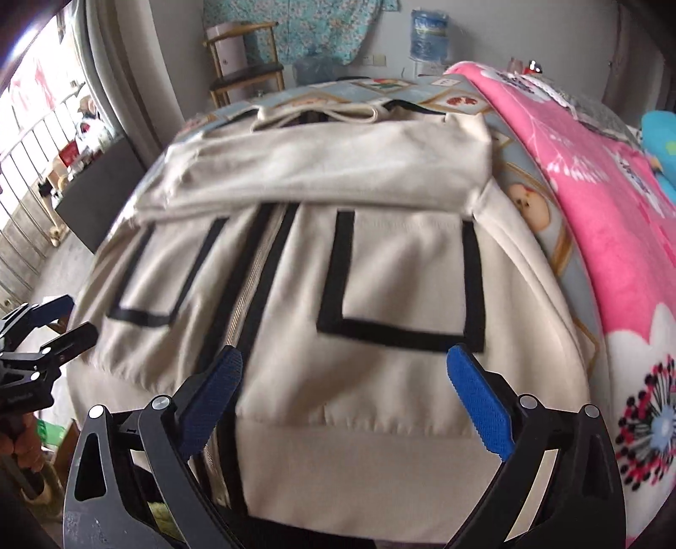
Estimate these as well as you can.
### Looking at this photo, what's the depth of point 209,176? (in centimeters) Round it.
27 cm.

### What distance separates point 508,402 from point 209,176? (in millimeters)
344 mm.

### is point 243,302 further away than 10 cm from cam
Yes.

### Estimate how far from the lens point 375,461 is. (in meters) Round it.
0.13 m.

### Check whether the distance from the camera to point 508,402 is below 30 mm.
No.

